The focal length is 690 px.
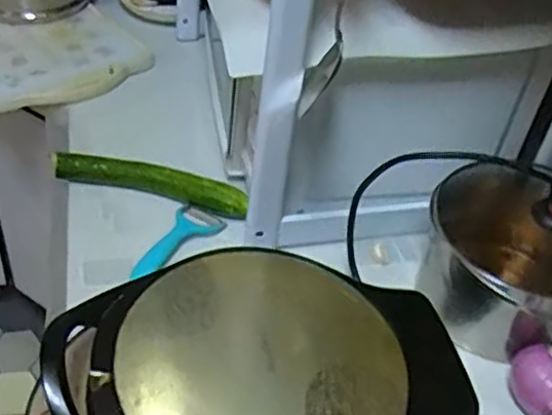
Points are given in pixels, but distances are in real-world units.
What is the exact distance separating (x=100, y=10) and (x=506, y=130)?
735 millimetres

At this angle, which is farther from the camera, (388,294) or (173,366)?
(388,294)

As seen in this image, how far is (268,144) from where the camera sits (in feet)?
2.366

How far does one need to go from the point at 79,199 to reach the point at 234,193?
0.197 m

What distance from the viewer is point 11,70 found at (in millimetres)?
1050

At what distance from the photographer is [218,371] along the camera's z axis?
22.46 inches

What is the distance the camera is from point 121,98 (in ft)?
3.459

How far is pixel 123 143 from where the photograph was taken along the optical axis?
104.4 centimetres

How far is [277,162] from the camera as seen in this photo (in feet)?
2.439

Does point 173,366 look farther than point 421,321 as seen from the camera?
No

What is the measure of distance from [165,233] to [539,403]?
16.98 inches

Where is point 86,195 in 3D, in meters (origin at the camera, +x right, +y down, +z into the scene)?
(-0.240, -0.015, 0.860)

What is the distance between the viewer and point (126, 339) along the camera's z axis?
58.2 centimetres

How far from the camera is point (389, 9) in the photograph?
0.734 metres

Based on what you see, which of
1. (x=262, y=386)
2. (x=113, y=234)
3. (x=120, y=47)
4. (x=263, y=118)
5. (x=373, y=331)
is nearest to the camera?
(x=262, y=386)

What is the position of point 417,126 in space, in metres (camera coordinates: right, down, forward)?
(0.160, -0.092, 0.821)

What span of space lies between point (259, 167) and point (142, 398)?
0.956 feet

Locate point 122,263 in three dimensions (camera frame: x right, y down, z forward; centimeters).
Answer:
(-18.1, 6.6, 80.3)

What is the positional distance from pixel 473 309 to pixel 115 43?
72.1cm

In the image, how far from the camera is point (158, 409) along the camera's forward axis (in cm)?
54.2

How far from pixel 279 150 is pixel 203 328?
8.77 inches

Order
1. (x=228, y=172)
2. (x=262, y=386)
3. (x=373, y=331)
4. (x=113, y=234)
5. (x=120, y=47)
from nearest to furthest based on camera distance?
(x=262, y=386), (x=373, y=331), (x=113, y=234), (x=228, y=172), (x=120, y=47)

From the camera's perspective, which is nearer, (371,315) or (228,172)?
(371,315)
